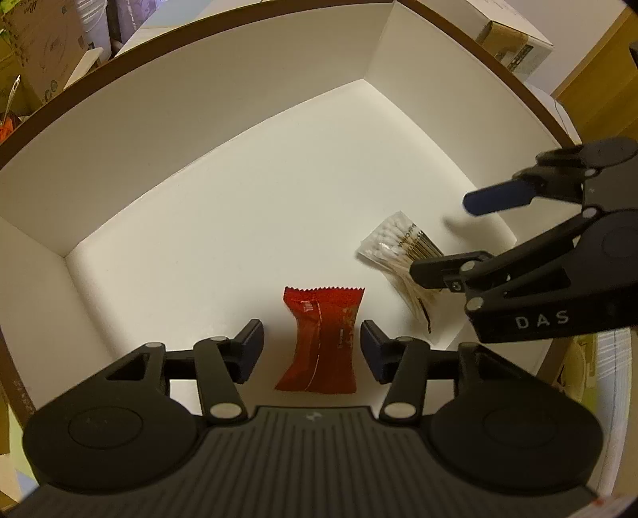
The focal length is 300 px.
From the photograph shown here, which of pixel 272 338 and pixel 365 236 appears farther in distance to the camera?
pixel 365 236

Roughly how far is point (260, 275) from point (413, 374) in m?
0.14

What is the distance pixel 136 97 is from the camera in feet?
0.45

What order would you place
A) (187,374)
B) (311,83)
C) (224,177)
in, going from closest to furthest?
(187,374) < (224,177) < (311,83)

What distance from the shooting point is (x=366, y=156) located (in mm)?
249

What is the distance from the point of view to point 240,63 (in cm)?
17.4

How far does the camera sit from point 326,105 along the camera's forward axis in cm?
26.2

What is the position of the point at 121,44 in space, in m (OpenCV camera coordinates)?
(-0.911, -0.981, 0.902)

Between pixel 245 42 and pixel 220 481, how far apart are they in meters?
0.22

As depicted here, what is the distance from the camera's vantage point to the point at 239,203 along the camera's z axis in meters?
0.21

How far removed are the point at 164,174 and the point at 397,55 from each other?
0.785 feet

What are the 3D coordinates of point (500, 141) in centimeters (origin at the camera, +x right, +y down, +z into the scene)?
(16.6, -10.0, 21.4)

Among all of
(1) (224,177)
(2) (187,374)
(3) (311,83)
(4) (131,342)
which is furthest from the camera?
(3) (311,83)

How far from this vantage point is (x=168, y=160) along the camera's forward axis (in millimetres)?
198

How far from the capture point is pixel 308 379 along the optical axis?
7.07 inches

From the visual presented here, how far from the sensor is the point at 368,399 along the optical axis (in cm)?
17.9

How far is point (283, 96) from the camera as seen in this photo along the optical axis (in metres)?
0.23

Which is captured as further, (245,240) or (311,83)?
(311,83)

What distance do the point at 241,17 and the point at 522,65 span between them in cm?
38.9

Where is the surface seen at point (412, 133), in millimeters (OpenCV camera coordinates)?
(97, -120, 270)

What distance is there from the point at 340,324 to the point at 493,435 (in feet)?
0.49

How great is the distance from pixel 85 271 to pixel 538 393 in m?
0.26
